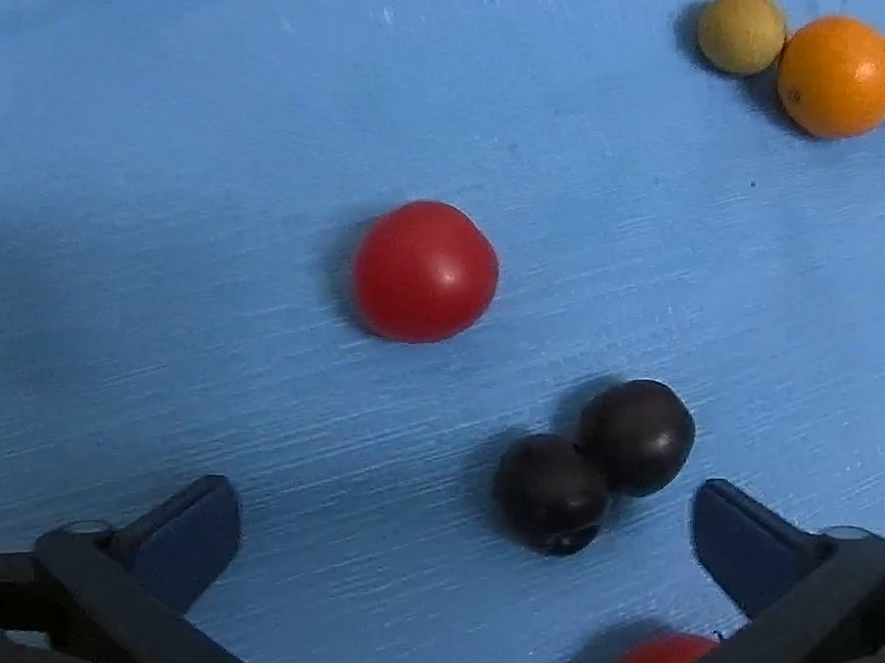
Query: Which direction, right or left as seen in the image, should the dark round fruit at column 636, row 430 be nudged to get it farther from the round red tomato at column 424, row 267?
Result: right
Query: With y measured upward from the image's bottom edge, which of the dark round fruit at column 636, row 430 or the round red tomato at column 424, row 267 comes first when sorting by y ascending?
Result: the dark round fruit
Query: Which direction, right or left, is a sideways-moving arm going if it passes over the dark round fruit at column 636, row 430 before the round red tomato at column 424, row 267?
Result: left
